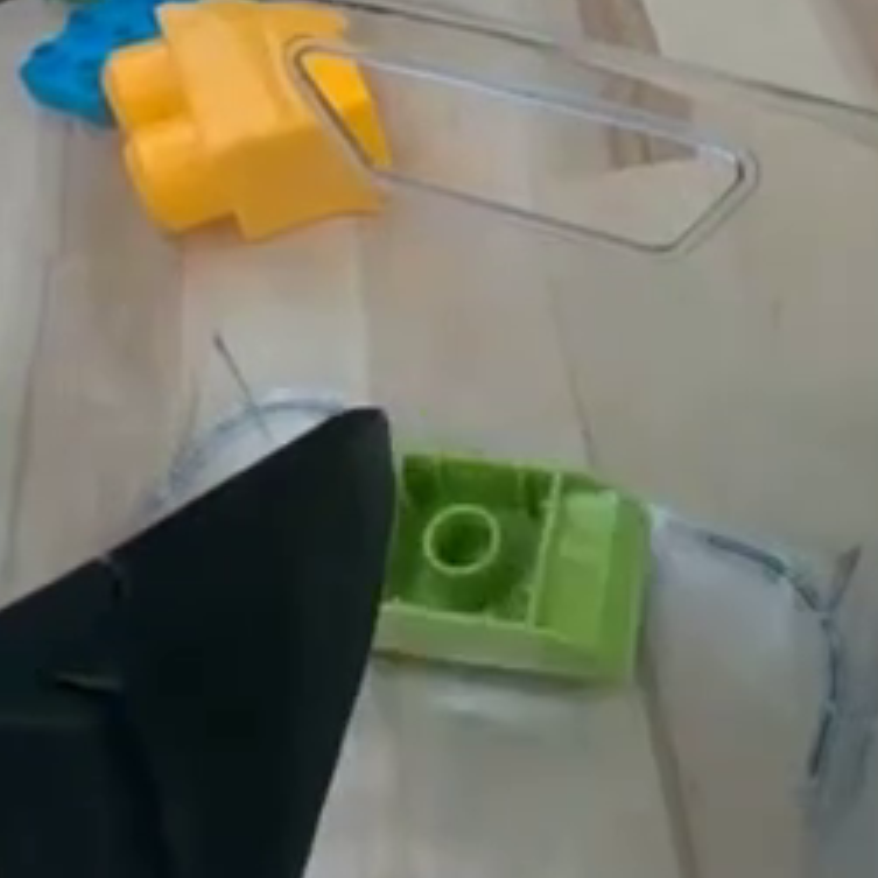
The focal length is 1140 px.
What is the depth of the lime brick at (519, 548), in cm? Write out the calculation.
Actual span ≈ 3.6 cm
Endpoints: (502, 670), (531, 466)
Apparent span = √((531 − 502)² + (670 − 466)²) = 206 px
Distance from the camera = focal length × actual span / apparent span = 1140 × 3.6 / 206 = 19.9 cm
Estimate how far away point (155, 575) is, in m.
0.07
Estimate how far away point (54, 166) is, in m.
0.30
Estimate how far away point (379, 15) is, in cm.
33.6
